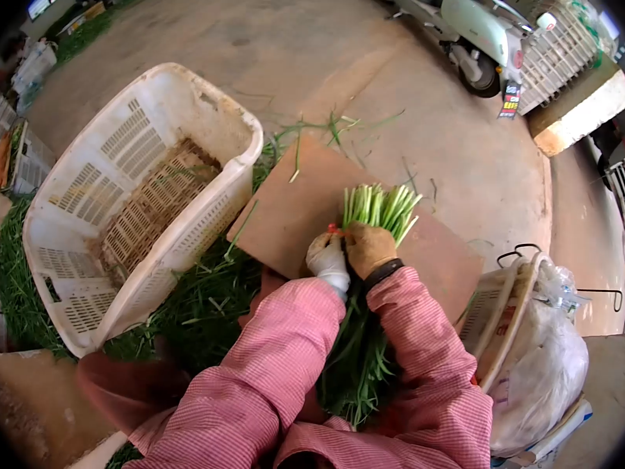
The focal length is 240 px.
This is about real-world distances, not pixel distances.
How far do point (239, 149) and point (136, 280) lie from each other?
407 mm

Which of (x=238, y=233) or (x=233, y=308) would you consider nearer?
(x=238, y=233)

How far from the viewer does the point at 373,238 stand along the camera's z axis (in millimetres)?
330

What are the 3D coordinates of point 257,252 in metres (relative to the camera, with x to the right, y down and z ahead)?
(-0.109, 0.035, 0.462)

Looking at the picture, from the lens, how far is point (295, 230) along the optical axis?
48.3 centimetres

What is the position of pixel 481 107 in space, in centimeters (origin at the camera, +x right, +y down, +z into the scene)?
(119.2, -90.4, 119.4)

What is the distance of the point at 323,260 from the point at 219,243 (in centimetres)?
44.3

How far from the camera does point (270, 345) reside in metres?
0.288

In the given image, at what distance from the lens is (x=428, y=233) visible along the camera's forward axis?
1.687ft

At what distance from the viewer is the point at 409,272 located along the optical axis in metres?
0.309

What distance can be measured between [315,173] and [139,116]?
0.589 metres

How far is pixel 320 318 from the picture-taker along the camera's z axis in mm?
311

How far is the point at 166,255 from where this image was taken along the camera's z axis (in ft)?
1.451

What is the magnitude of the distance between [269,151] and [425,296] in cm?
71.2

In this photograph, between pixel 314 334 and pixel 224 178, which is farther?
pixel 224 178

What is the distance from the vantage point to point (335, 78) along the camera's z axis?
3.129 ft

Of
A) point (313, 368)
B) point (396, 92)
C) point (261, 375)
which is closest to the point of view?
point (261, 375)

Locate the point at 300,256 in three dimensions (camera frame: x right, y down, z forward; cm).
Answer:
(-2.4, 4.4, 47.0)

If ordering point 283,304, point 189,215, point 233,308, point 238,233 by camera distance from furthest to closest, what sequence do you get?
1. point 233,308
2. point 238,233
3. point 189,215
4. point 283,304

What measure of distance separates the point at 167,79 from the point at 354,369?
83.9 cm

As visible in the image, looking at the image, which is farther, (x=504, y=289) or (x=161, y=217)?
(x=161, y=217)

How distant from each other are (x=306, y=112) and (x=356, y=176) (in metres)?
0.533

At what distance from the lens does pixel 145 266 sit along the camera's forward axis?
360 millimetres
